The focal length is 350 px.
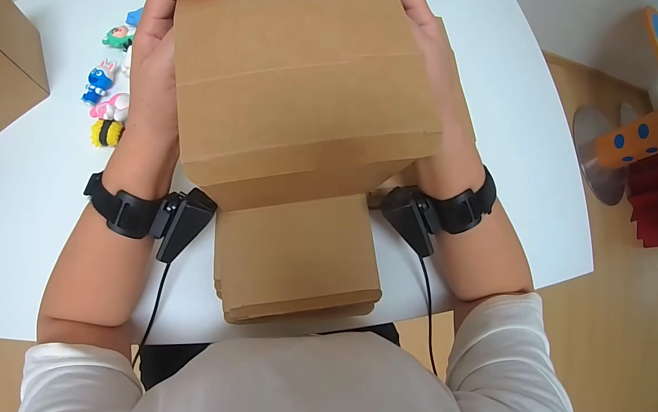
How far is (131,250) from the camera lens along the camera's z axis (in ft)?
0.82

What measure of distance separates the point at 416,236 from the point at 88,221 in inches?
11.46

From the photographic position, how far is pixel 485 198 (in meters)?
0.28

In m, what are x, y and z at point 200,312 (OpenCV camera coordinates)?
(-0.142, 0.121, 0.361)

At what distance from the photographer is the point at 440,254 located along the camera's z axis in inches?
13.51

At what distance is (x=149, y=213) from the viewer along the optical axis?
10.03 inches

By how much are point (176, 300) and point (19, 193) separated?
28.5 cm

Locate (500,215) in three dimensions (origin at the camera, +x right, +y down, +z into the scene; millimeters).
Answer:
(170, 7, 314)

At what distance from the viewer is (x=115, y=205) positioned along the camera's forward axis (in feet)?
0.76

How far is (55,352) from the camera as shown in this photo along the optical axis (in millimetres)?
195

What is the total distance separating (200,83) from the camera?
0.18 m

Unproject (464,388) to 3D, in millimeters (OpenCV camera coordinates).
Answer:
(120, 147, 247)

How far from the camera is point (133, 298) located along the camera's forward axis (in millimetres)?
271

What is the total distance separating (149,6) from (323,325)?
33.1 cm

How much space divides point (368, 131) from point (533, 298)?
25.1 cm

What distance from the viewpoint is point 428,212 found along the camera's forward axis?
12.16 inches
